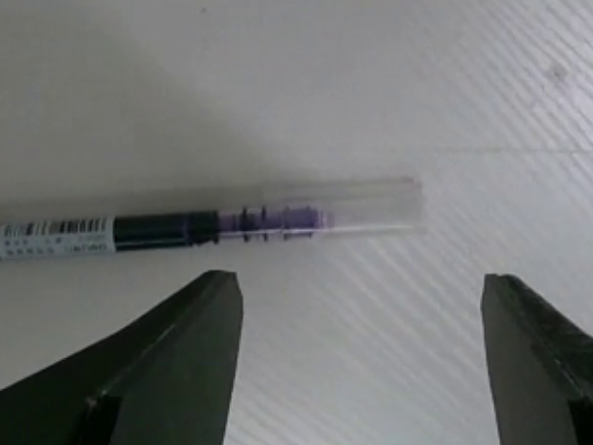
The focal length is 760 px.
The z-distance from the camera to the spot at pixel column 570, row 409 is 8 centimetres.
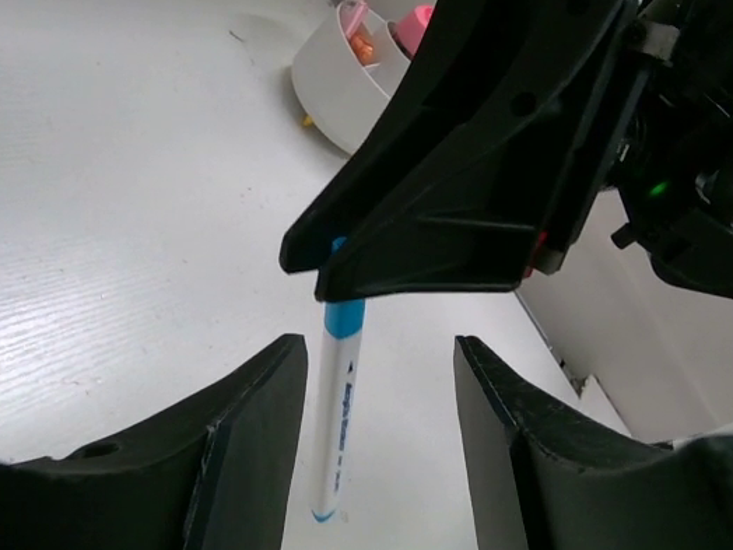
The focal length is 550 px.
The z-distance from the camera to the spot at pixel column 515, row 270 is 19 centimetres.
